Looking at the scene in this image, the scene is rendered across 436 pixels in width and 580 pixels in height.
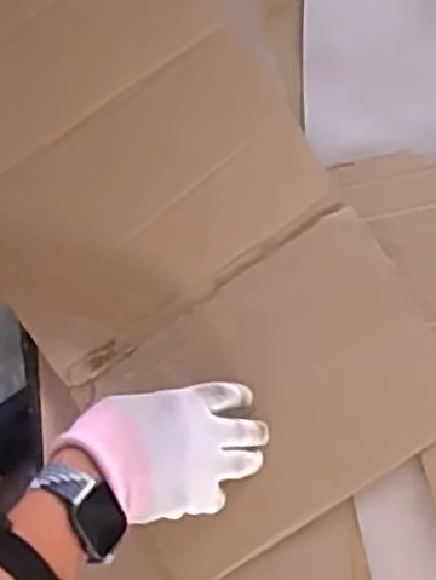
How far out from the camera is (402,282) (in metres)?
0.705

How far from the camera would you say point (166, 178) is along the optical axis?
0.668 m

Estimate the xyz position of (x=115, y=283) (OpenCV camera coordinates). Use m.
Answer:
(-0.086, -0.006, 0.663)

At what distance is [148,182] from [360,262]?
0.646 ft

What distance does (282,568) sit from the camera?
646 mm

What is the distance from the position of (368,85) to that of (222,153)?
0.588ft

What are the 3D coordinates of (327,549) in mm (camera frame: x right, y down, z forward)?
(84, 202, 651)

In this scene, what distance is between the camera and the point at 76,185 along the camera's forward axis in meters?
0.651

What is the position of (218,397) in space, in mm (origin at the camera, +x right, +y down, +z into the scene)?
(-1, 80, 608)

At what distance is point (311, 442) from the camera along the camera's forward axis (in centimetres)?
66.8

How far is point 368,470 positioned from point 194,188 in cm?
27.0

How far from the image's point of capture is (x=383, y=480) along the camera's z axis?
0.664m

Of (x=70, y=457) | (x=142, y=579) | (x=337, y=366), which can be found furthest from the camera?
(x=337, y=366)

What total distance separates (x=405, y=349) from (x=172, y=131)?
26.8cm

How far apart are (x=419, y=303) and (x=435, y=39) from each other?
263 mm

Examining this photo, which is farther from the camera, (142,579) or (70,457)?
(142,579)

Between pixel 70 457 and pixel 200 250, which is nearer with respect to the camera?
pixel 70 457

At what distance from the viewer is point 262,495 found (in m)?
0.652

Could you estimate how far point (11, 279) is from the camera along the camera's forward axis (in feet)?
2.099

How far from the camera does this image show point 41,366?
25.43 inches

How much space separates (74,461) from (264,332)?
0.710 ft

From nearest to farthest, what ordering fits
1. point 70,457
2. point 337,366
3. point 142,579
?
point 70,457 → point 142,579 → point 337,366

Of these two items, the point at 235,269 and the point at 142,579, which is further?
the point at 235,269
